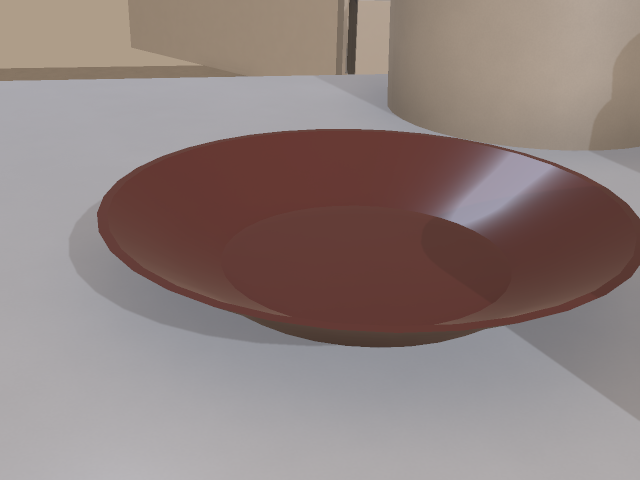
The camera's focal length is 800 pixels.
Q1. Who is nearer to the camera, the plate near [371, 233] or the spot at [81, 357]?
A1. spot at [81, 357]

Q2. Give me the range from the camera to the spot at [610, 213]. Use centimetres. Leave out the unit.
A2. 25.1

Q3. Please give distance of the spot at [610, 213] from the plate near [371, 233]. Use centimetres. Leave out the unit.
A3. 7.9

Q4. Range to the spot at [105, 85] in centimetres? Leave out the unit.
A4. 49.4

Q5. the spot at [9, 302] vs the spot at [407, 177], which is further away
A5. spot at [407, 177]

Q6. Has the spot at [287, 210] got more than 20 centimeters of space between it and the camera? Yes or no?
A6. yes

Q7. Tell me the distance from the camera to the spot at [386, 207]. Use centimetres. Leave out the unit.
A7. 30.1

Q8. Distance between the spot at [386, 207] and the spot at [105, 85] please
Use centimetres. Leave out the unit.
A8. 26.3

